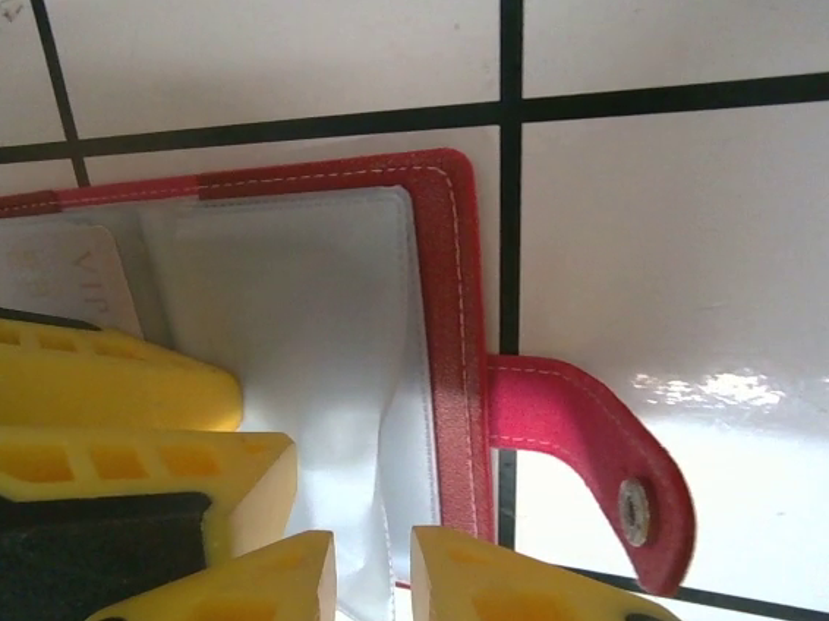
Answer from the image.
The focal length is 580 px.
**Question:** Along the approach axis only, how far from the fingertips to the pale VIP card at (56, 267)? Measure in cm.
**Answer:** 6.9cm.

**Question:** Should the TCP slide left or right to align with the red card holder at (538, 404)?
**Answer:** Right.

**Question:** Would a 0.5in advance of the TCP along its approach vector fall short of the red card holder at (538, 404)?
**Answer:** Yes.

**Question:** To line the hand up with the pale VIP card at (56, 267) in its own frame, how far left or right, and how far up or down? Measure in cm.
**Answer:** 7.8cm left; 2.6cm up.

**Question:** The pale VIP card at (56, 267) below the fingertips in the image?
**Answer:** No.

